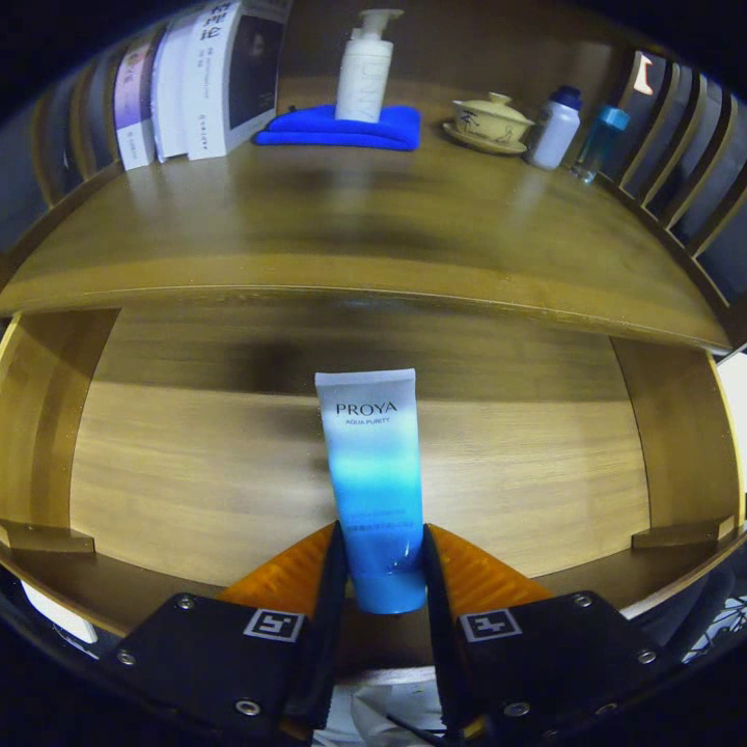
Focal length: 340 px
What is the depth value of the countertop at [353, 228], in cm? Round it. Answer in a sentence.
Relative to the camera, the countertop at [353, 228] sits at a depth of 15 cm.

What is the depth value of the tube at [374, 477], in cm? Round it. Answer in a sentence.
Relative to the camera, the tube at [374, 477] sits at a depth of 12 cm.

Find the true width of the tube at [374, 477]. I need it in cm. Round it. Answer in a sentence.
Measured across, the tube at [374, 477] comes to 3 cm.

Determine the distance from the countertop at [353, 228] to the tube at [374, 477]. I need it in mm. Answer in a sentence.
The direct distance between the countertop at [353, 228] and the tube at [374, 477] works out to 130 mm.

